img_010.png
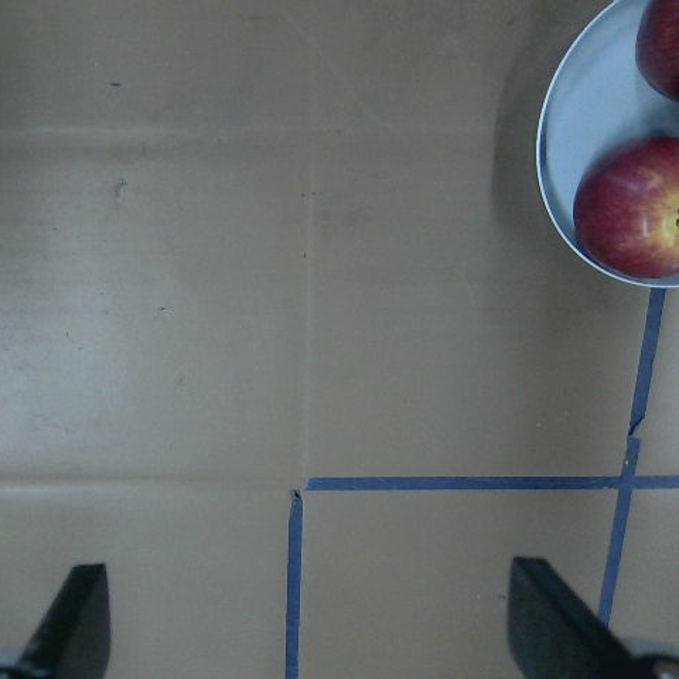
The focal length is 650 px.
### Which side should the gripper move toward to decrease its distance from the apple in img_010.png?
right

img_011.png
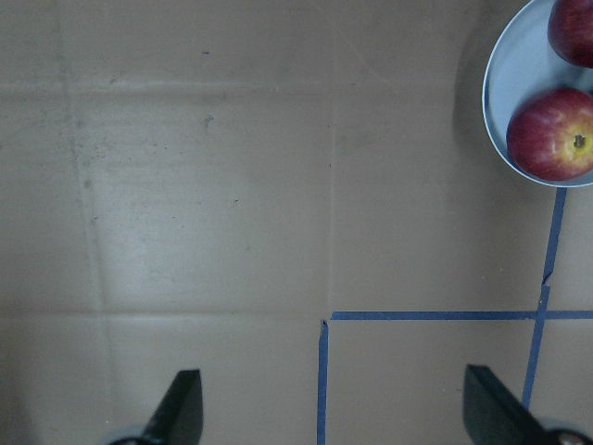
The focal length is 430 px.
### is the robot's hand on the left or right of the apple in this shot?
left

